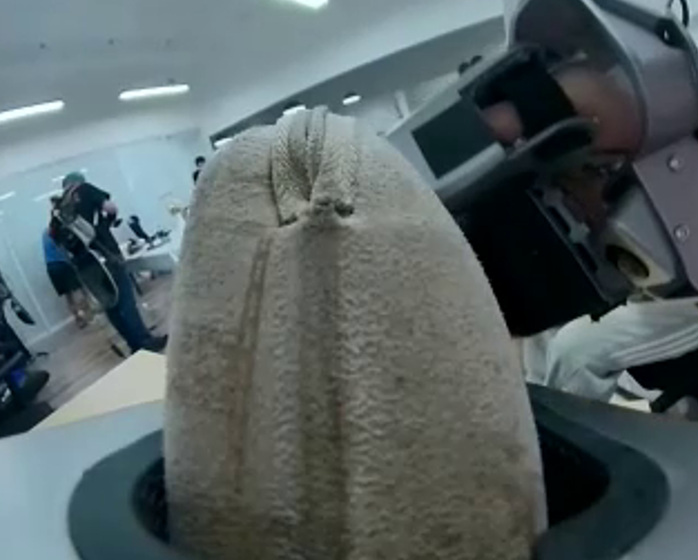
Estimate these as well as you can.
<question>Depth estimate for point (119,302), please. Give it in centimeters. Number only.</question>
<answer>230.9</answer>
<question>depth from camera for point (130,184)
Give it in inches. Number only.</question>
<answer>189.9</answer>
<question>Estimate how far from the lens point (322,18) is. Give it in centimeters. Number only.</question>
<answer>387.0</answer>
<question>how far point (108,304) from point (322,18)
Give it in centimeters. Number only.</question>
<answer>439.7</answer>
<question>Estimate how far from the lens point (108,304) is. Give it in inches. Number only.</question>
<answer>88.3</answer>
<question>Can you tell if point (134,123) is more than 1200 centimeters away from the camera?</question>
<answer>No</answer>
